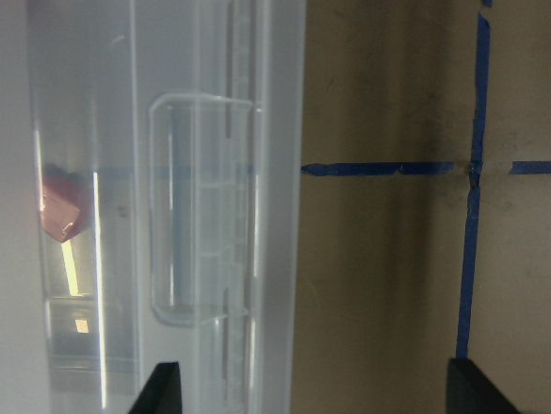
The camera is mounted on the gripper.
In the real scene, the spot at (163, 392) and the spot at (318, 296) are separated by 24.5cm, point to point.
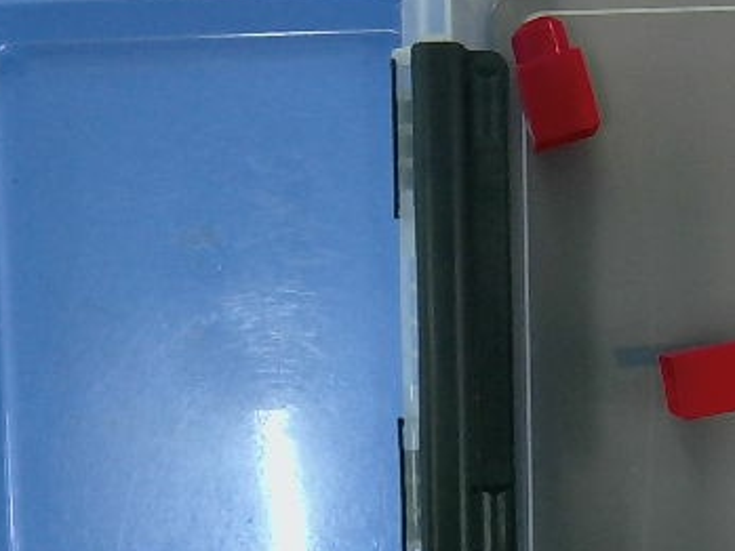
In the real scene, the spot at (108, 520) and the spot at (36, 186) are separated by 17.7cm, point to point.
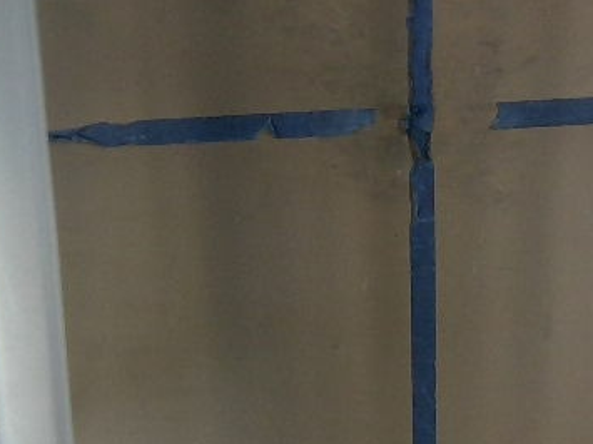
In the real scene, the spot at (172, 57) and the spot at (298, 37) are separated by 4.9cm, point to point.
